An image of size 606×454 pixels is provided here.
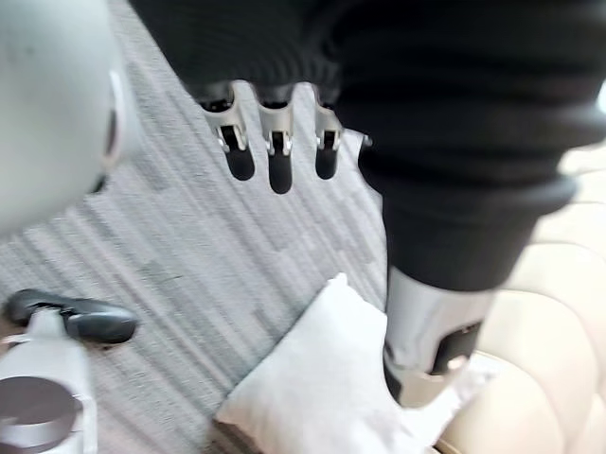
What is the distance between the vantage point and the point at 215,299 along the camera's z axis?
585mm

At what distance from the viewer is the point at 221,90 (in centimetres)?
11.0

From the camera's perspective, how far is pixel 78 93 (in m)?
0.123

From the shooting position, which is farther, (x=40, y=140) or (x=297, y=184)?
(x=297, y=184)

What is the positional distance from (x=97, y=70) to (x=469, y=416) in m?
0.643

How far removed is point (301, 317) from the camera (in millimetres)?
687

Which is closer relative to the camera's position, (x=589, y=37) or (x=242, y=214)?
(x=589, y=37)

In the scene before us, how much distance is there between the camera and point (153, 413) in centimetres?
52.6

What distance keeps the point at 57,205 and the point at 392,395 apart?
0.169 meters

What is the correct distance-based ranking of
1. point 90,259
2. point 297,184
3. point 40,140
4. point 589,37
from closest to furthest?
point 589,37 < point 40,140 < point 90,259 < point 297,184

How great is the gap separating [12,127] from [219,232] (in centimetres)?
49.6

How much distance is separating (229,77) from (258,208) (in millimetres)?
571

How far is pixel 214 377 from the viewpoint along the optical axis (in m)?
0.581

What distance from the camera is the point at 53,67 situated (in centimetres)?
11.0

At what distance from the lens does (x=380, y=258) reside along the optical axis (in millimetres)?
825

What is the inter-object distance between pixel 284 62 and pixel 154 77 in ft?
1.976

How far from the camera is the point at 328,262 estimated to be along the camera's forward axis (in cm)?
73.2

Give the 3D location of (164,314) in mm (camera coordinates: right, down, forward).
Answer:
(-276, 152, 538)

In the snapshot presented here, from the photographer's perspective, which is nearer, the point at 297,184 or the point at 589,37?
the point at 589,37

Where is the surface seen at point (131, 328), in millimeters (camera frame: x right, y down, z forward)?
(-319, 168, 507)

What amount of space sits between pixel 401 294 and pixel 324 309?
598 mm

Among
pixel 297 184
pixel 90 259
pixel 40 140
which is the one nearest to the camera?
pixel 40 140

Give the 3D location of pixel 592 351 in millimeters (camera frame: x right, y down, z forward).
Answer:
(576, 242, 581)
